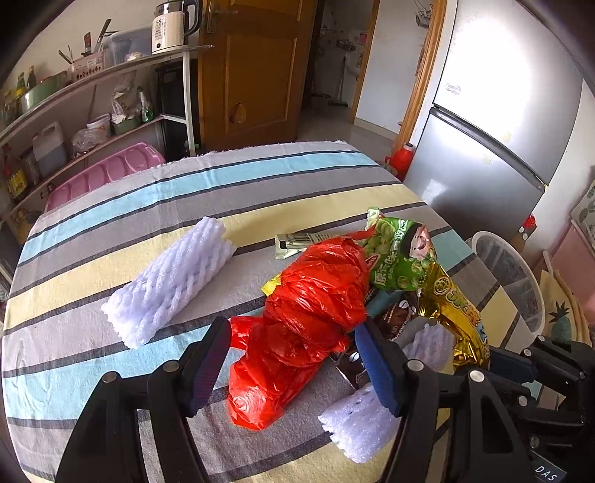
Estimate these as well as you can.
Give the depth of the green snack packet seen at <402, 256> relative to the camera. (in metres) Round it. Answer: 0.14 metres.
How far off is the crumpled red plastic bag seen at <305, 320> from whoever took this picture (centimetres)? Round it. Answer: 10 centimetres.
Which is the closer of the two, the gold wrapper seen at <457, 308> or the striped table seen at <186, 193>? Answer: The gold wrapper.
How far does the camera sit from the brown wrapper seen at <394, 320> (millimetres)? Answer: 150 millimetres.
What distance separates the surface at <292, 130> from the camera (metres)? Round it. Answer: 1.46 metres.
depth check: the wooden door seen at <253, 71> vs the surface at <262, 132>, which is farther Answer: The surface at <262, 132>.
